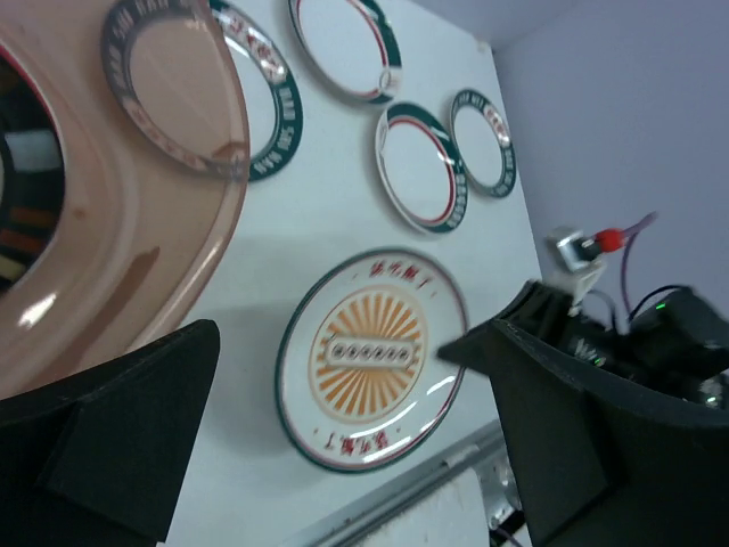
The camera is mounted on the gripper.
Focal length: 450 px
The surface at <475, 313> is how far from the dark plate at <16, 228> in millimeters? Around 566 millimetres.
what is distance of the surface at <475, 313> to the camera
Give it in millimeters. Close to 681 millimetres.
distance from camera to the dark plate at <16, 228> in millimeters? Looks like 274 millimetres.
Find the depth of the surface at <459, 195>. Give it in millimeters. Estimated at 688 millimetres.
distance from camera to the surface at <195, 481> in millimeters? I'd say 363 millimetres.
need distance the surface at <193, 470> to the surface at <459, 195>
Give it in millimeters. Close to 519 millimetres.
